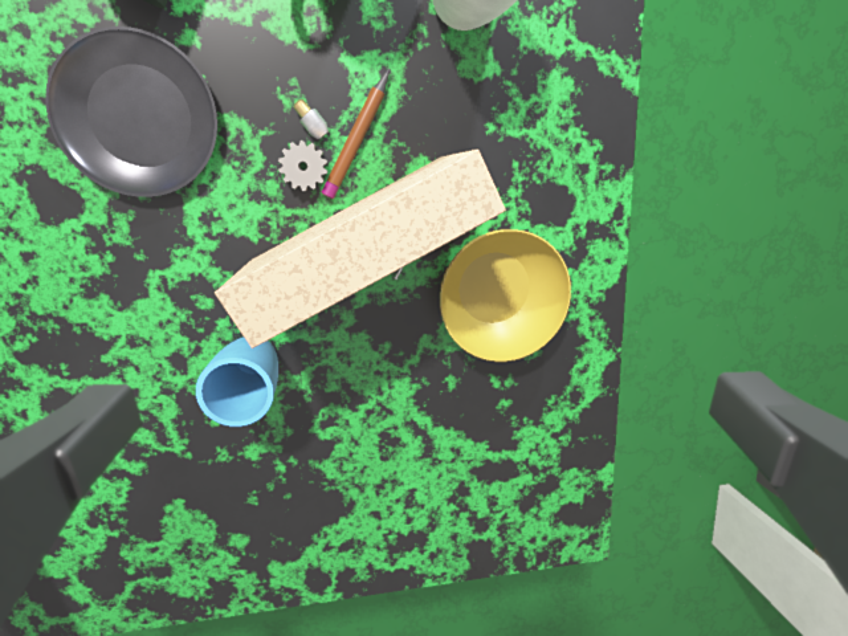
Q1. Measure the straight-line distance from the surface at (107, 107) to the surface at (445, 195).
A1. ~13.0 inches

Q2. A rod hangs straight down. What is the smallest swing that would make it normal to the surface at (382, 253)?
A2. ~0°

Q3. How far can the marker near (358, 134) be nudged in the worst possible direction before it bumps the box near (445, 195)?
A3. ~0.6 inches

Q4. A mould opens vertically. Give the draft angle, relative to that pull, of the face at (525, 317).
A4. ~47°

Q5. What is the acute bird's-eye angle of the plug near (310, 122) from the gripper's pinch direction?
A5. ~53°

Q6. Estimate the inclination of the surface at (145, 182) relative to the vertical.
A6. ~61°

